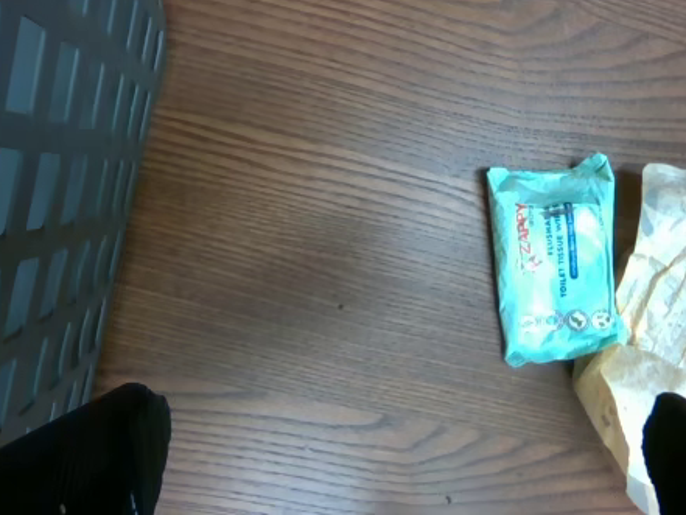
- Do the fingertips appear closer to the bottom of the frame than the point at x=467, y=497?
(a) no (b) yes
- a
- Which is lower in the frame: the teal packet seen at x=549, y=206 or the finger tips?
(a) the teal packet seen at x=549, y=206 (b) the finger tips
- b
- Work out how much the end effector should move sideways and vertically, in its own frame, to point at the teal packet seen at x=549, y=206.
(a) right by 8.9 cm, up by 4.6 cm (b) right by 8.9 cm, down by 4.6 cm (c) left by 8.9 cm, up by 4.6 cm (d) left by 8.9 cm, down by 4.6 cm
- b
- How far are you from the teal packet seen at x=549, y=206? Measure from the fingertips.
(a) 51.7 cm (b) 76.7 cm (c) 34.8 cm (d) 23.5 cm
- d
